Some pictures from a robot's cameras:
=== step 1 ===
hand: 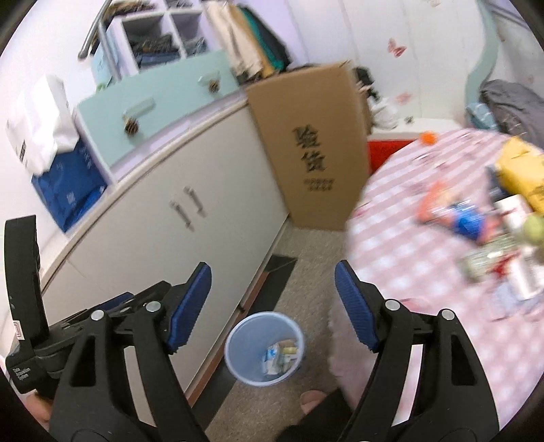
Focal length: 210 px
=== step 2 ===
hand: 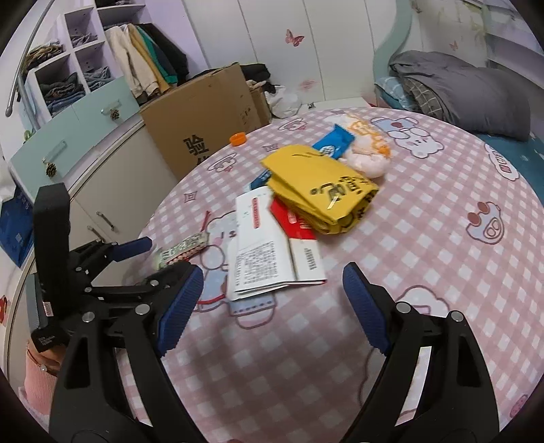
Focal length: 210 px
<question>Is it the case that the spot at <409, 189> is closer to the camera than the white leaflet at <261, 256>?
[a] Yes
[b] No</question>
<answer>b</answer>
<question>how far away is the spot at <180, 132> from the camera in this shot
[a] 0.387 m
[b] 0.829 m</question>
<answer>b</answer>
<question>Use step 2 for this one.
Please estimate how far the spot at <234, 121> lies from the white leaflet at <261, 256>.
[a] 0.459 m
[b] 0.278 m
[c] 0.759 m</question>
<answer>c</answer>
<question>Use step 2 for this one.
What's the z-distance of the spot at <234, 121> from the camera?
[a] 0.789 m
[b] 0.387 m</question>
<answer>a</answer>
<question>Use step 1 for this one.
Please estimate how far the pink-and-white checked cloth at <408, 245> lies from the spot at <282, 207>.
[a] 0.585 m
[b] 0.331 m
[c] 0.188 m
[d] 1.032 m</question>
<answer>d</answer>
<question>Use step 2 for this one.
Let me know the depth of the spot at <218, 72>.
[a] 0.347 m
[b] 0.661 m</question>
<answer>b</answer>
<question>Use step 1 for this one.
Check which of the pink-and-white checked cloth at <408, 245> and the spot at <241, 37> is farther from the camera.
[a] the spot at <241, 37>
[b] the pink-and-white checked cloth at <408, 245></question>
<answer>a</answer>
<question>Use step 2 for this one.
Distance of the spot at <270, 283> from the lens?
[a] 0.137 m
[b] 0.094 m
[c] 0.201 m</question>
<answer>a</answer>
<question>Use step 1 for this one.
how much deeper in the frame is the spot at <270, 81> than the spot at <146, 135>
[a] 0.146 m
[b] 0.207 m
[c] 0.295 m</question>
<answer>a</answer>
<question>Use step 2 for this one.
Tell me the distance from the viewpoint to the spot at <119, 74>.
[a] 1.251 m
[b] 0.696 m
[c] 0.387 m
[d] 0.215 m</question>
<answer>b</answer>
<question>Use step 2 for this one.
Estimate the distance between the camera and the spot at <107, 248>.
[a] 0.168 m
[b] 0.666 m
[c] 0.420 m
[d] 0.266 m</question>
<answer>a</answer>
